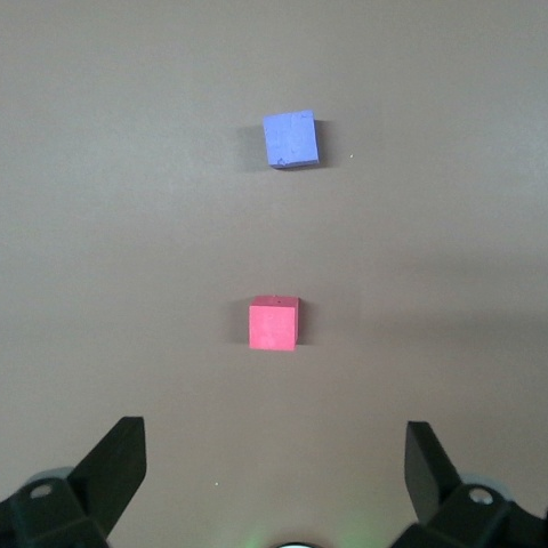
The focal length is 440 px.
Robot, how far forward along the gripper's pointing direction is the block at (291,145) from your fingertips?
387 mm
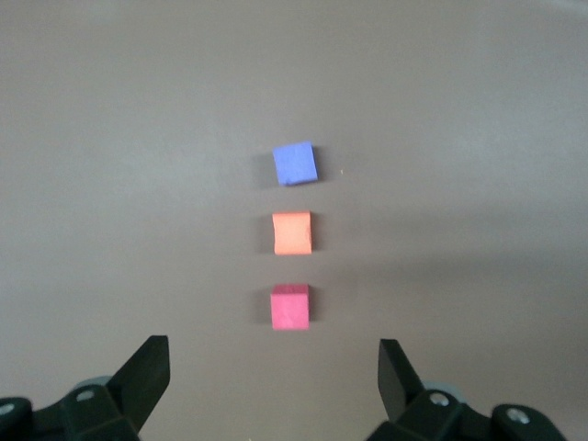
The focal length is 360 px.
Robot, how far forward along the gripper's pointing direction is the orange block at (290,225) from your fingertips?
407 mm
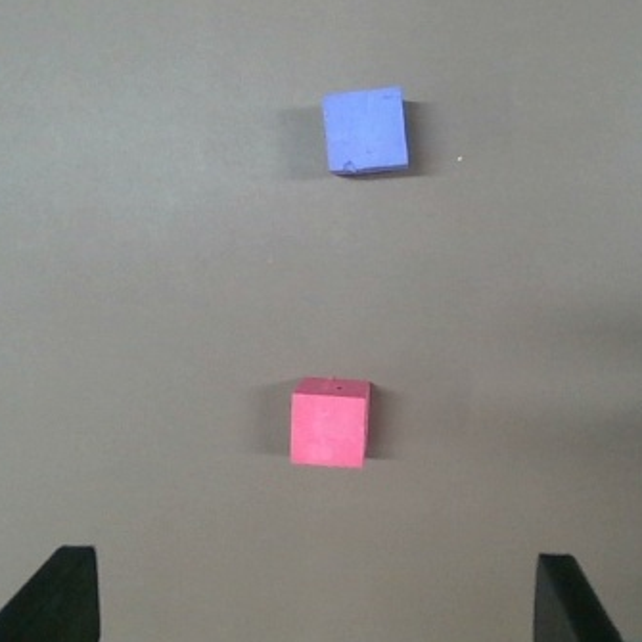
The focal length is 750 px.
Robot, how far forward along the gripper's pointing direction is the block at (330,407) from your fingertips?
430 mm
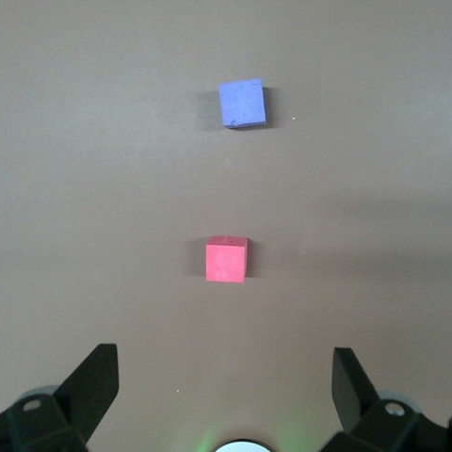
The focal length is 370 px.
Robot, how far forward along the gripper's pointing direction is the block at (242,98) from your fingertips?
368 mm
